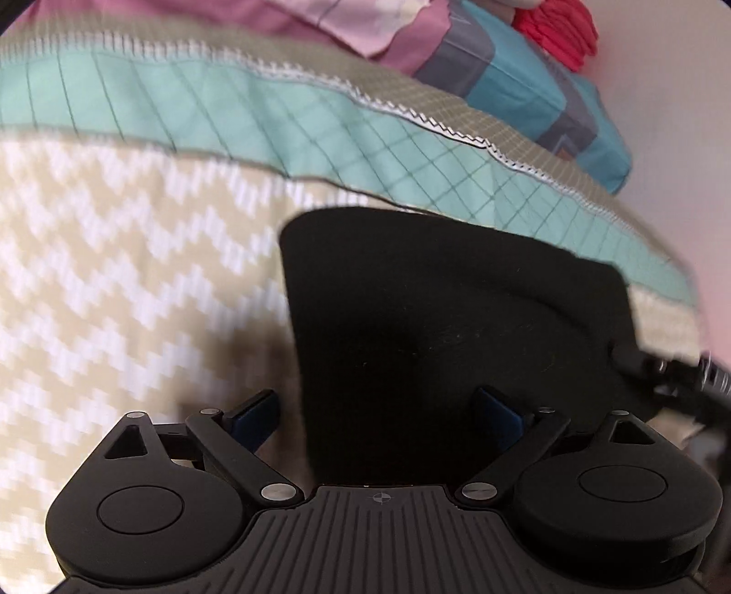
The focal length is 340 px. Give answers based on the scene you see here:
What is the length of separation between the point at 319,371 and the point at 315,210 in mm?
91

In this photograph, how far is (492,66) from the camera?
583mm

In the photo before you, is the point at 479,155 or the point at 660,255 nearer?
the point at 479,155

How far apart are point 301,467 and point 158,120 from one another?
21.2 cm

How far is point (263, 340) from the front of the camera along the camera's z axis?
6.08 inches

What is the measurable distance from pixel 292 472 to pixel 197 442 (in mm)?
69

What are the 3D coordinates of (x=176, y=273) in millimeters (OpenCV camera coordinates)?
(-97, -17, 143)

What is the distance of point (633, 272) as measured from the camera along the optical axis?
0.371 metres

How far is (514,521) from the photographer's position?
53 mm

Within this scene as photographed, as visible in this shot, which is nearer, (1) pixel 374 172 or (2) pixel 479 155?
(1) pixel 374 172

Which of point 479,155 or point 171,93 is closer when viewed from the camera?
point 171,93

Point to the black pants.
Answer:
(439, 329)

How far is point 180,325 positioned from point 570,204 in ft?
1.262

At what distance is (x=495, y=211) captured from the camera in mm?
259

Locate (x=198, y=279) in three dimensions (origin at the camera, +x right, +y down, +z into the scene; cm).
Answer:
(-8.6, -1.4, 14.8)

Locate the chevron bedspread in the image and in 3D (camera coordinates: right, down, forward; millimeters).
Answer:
(113, 283), at (-124, -12, 125)

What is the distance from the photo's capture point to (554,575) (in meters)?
0.036

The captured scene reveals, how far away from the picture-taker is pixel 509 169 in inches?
11.41

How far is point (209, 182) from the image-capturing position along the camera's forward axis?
0.165 meters
